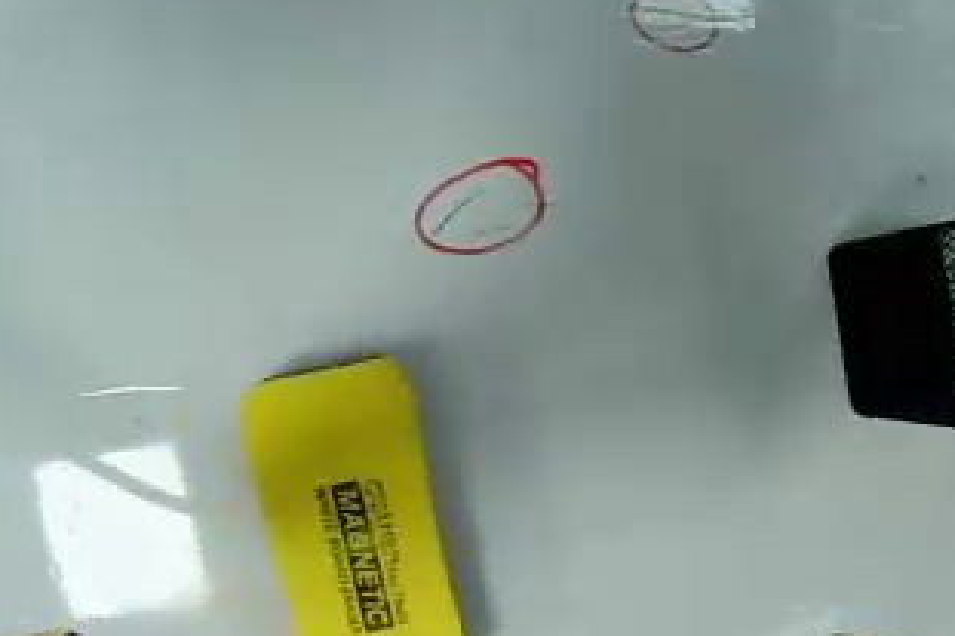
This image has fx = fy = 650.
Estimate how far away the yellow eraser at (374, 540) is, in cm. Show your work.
Actual size ~ 4.7 cm
Edge pixels: (275, 561), (437, 527)
Size in the image = sqrt((437 - 275)**2 + (561 - 527)**2) = 166 px
Depth = focal length * actual size / size in the image = 650 * 4.7 / 166 = 18.4 cm
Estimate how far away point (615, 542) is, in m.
0.215
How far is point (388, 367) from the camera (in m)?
0.177
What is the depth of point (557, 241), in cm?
21.0
